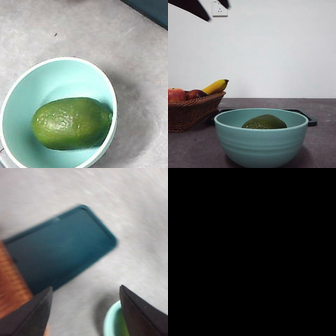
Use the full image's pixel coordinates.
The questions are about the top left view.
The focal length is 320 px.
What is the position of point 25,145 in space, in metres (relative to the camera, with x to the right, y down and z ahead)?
(-0.060, 0.063, 0.327)

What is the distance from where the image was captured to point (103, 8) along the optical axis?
0.41 metres

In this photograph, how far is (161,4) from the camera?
37.9cm

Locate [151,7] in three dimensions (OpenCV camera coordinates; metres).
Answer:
(0.079, -0.089, 0.381)

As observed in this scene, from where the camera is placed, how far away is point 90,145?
31.7 centimetres

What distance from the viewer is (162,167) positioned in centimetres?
31.0

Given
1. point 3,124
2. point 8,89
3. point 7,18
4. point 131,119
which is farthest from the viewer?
point 7,18

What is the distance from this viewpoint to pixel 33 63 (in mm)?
408

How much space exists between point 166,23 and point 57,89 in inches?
5.61

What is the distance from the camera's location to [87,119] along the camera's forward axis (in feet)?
0.99

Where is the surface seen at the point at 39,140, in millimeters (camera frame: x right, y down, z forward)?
(-44, 56, 318)

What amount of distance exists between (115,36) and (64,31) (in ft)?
0.22

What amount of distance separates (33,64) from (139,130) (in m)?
0.16

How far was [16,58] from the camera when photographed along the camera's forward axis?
42.0 cm

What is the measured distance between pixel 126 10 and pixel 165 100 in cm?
12.7

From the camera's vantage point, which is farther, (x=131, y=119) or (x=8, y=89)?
(x=8, y=89)

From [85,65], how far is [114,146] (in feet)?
0.30

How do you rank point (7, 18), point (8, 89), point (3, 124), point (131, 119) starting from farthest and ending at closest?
point (7, 18), point (8, 89), point (131, 119), point (3, 124)

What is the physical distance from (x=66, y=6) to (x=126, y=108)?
167 mm

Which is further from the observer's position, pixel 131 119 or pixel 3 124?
pixel 131 119

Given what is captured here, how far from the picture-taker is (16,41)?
0.43 metres

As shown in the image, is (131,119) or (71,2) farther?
(71,2)

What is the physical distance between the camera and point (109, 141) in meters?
0.29
